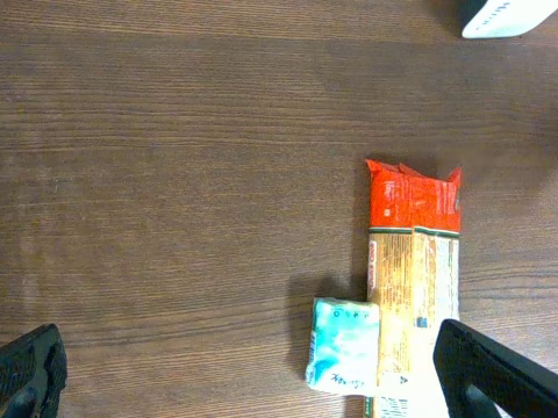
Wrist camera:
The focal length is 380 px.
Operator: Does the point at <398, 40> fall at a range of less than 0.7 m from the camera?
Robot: Yes
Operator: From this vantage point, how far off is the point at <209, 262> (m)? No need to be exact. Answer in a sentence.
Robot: Relative to the camera, the point at <209, 262> sits at a depth of 0.33 m.
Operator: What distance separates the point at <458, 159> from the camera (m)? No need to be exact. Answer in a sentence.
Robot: The point at <458, 159> appears at a camera distance of 0.40 m.
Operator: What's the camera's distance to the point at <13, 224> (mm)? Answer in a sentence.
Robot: Along the camera's viewing axis, the point at <13, 224> is 290 mm out.
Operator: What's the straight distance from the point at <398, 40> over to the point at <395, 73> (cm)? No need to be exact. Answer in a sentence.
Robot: distance from the point at <398, 40> to the point at <395, 73> is roughly 4 cm
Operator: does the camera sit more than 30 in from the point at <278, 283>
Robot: No
